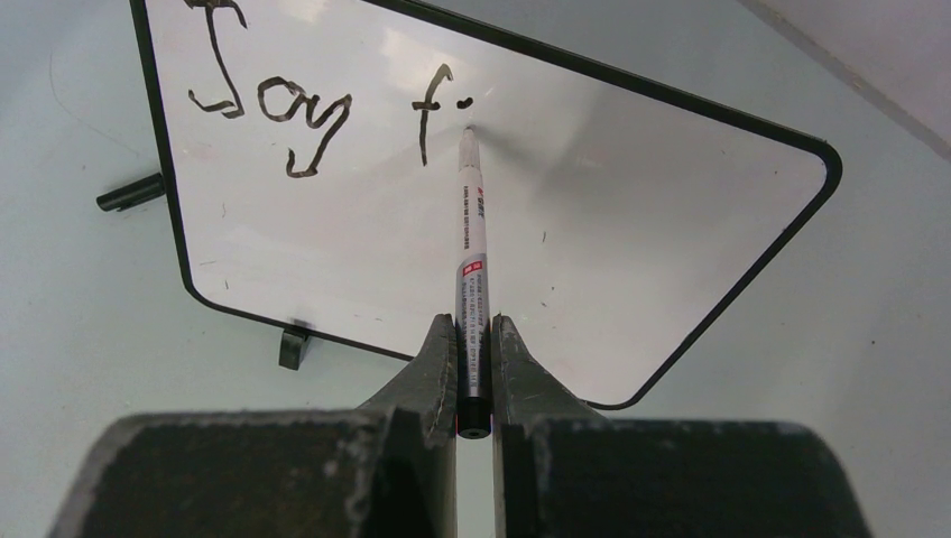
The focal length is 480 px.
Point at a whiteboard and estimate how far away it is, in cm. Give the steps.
Location: (655, 189)
Endpoints: (154, 114), (758, 269)
Size in pixels = sqrt((758 - 154)**2 + (269 - 114)**2) = 624 px
Actual size ~ 30.6 cm
Distance = focal length * actual size / size in pixels = 480 * 30.6 / 624 = 23.5 cm
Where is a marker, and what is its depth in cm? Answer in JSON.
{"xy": [470, 361], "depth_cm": 10.1}
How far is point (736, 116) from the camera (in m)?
0.203
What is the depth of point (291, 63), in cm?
20.3
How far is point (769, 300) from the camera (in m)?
0.378
